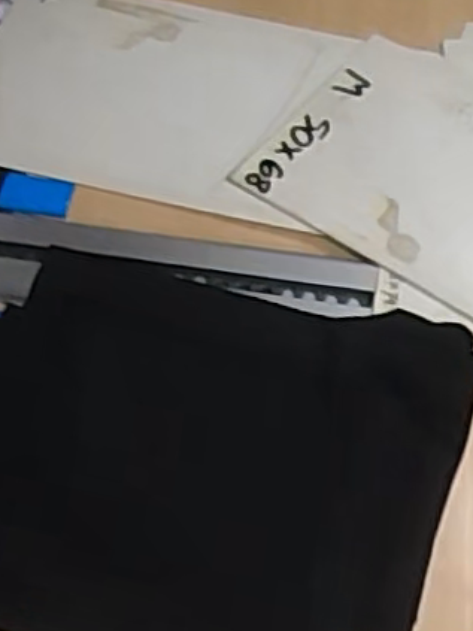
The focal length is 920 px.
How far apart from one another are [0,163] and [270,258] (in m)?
0.284

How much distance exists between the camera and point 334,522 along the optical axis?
72.9cm

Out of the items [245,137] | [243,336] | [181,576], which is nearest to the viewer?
[181,576]

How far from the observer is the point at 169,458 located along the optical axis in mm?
753

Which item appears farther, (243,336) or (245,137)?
(245,137)

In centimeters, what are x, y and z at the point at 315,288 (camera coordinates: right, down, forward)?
(7.0, -2.4, 81.7)

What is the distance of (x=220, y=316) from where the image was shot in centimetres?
80.3

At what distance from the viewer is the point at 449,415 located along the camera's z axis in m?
0.746

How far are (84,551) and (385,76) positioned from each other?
0.558 m

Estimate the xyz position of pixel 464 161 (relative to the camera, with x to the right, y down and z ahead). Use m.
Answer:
(0.221, -0.149, 0.893)

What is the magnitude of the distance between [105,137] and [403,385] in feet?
1.274

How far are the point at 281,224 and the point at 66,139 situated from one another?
0.236 meters

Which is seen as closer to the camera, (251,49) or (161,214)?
(161,214)

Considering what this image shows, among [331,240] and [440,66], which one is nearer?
[331,240]

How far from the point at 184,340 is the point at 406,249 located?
21.7 cm

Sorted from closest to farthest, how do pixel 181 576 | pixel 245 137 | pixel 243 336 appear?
pixel 181 576 < pixel 243 336 < pixel 245 137

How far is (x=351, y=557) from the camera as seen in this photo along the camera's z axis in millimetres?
712

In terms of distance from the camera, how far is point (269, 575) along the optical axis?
0.710 m

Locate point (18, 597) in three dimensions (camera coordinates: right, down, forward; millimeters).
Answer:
(-161, 208, 691)

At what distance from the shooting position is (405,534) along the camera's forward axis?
0.716m

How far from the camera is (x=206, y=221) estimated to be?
865mm

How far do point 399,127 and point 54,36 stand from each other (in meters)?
0.379

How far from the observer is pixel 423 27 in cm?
98.0
